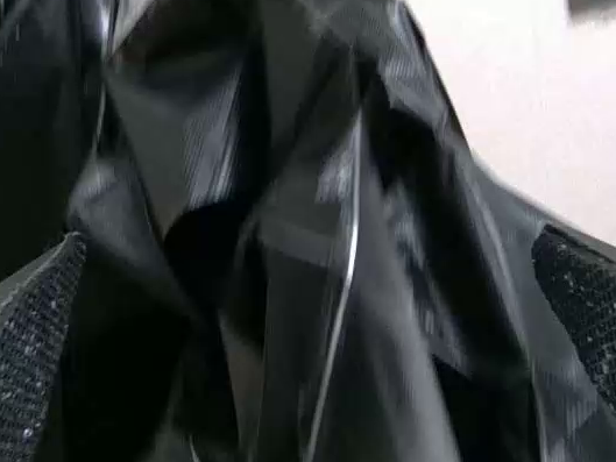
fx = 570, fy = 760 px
The distance from the camera to the surface at [521, 105] is 21 inches.
The depth of the surface at [583, 29] is 23 inches.
The distance from the camera to the surface at [55, 93] is 11 inches.
Of the pair the surface at [613, 125] and the surface at [503, 122], the one farther out is the surface at [613, 125].
When the surface at [466, 93] and the surface at [588, 107] are compared by distance to the camera, the closer is the surface at [466, 93].
